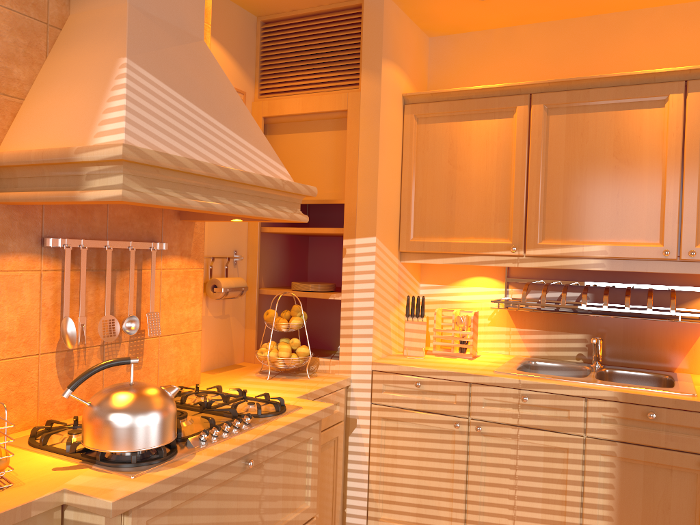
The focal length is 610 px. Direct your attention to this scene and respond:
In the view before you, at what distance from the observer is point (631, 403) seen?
7.39 feet

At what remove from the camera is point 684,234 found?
2.40 metres

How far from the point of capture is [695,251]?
238cm

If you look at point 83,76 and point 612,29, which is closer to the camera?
point 83,76

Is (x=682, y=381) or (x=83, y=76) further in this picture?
(x=682, y=381)

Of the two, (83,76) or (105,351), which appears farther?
(105,351)

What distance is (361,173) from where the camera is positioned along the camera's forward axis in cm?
274

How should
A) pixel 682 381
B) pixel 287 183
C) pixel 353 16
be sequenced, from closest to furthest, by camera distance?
pixel 287 183 → pixel 682 381 → pixel 353 16

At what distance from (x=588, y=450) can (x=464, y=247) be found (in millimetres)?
1000

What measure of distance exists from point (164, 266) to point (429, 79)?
176 centimetres

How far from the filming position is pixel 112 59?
1677mm

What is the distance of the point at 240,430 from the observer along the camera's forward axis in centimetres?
186

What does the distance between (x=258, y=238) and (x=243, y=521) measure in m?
1.48

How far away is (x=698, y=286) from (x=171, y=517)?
2.35 metres

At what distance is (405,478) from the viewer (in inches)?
104

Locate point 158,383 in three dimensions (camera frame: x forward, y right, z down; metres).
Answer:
(2.30, -0.73, 0.46)

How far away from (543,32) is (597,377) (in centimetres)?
166

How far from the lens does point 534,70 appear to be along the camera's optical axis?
2981 millimetres

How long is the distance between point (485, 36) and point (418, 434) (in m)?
1.99

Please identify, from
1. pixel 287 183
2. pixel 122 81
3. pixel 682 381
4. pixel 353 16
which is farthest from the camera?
pixel 353 16

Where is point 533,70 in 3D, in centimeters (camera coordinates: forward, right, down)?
(298, 90, -95)

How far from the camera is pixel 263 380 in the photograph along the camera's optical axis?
2618mm

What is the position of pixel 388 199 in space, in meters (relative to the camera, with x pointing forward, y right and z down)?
(2.82, 0.18, -0.29)
